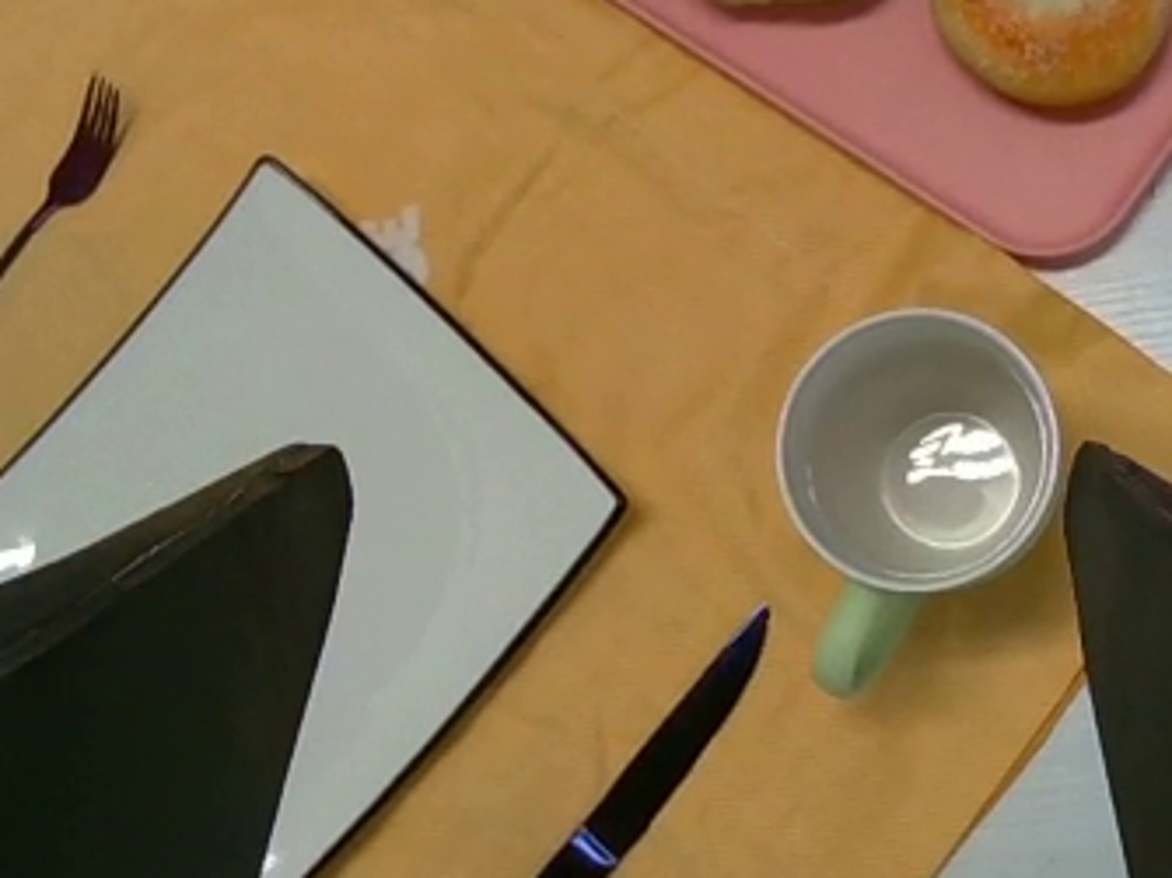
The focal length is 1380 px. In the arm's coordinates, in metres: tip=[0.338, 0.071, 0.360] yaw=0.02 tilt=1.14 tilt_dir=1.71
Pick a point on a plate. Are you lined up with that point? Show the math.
Plate: pixel (288, 330)
Where the gripper would land if lowered vertically: (990, 612)
Gap right in the picture ~ -0.273 m
Gap up in the picture ~ 0.110 m
Picture right, in the arm's axes = (cos(yaw), sin(yaw)) = (cos(0.02), sin(0.02)) = (1.000, 0.020)
Picture up, in the arm's axes = (-sin(yaw), cos(yaw)) = (-0.020, 1.000)
Move = gap right * picture right + gap up * picture up = -0.273 * (1.000, 0.020) + 0.110 * (-0.020, 1.000) = (-0.275, 0.105) m
Goal = tip + move = (0.338, 0.071) + (-0.275, 0.105) = (0.063, 0.176) m
Distance to move = sqrt((-0.275)**2 + 0.105**2) = 0.294 m
Lined up (within 0.02 m)? 0.294 >= 0.02, so no
